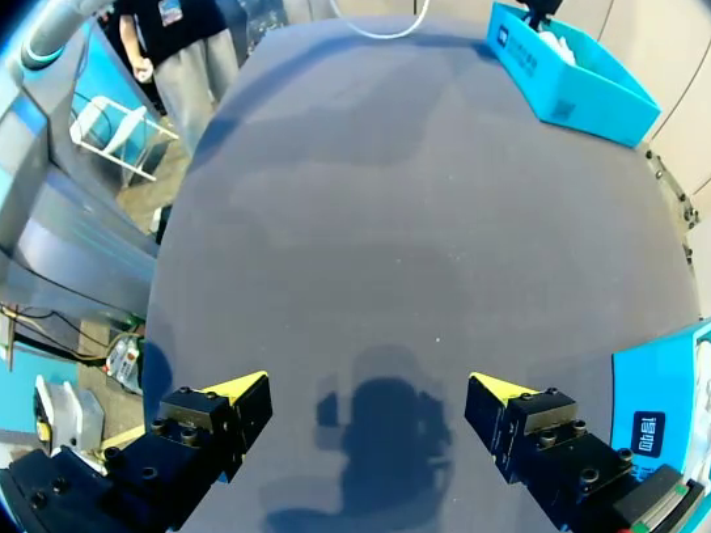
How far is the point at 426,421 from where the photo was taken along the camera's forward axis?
240 mm

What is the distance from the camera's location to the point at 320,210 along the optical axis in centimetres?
34.2

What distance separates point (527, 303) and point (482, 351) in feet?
0.260

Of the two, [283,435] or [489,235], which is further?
[489,235]

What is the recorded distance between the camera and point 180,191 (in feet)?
1.300

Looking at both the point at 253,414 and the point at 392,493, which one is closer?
the point at 253,414

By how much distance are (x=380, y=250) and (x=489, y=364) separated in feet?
0.573

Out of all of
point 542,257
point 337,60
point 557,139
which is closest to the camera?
point 542,257

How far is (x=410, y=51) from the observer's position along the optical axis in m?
0.482

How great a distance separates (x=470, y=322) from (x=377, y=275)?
4.48 inches

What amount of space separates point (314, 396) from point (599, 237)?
0.434m

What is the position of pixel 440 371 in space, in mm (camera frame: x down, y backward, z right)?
(107, -257, 86)

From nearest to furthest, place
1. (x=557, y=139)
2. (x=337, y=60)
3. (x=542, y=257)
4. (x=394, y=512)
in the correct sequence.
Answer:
1. (x=394, y=512)
2. (x=542, y=257)
3. (x=557, y=139)
4. (x=337, y=60)

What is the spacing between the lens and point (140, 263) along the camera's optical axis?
0.563 m

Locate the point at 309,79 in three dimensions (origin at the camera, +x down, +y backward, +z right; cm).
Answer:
(-38.6, -46.8, -9.9)

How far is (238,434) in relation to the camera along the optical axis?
7.9 centimetres

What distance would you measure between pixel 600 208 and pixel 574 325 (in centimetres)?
20.7

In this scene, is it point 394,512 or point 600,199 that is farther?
point 600,199

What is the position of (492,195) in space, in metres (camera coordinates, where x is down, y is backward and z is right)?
(-0.095, -0.322, 0.179)

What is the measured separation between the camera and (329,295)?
0.300 metres

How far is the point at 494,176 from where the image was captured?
0.333 m

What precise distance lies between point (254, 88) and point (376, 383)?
61.0 cm

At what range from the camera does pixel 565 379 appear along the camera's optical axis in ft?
0.753
